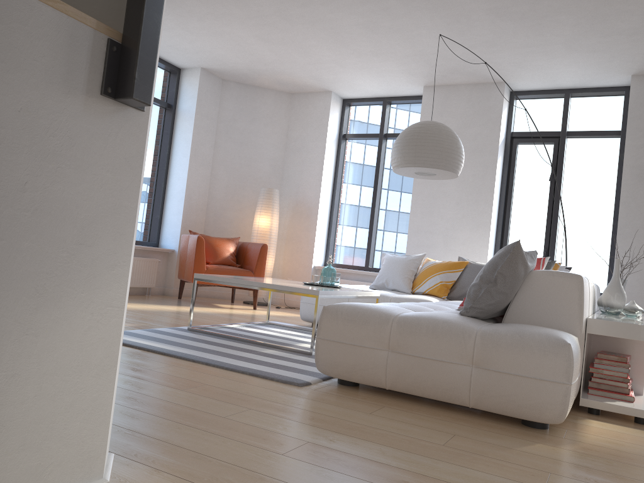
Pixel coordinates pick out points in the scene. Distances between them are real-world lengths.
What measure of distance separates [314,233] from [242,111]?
1981 mm

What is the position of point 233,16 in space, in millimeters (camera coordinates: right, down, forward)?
(-893, -2263, 5599)

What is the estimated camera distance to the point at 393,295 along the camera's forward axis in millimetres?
5102

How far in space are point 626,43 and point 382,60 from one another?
2.44 metres

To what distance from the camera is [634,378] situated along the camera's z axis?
3.24m

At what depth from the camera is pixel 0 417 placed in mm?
1006

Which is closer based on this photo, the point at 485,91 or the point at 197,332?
the point at 197,332

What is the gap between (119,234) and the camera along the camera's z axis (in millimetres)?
1211

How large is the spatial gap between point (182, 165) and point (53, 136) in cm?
640

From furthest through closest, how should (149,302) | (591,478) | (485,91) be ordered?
(485,91) > (149,302) > (591,478)

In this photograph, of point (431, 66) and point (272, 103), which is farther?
point (272, 103)

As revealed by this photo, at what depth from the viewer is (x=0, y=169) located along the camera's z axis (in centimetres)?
97

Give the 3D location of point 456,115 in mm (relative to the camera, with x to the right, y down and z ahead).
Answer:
(1638, -1538, 6803)

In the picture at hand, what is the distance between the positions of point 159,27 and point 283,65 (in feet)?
19.4

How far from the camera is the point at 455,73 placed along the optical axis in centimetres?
649

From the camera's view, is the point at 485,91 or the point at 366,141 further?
the point at 366,141

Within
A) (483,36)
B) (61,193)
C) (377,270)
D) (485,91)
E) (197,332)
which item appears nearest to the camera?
(61,193)

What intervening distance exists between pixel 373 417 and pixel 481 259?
14.7 feet

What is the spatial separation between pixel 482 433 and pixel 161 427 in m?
1.29

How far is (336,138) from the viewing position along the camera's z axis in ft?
25.8

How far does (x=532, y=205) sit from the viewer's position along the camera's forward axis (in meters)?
6.74

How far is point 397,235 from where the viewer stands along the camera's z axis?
7.51 m

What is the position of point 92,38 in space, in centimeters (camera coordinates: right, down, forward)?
(-46, -41, 111)
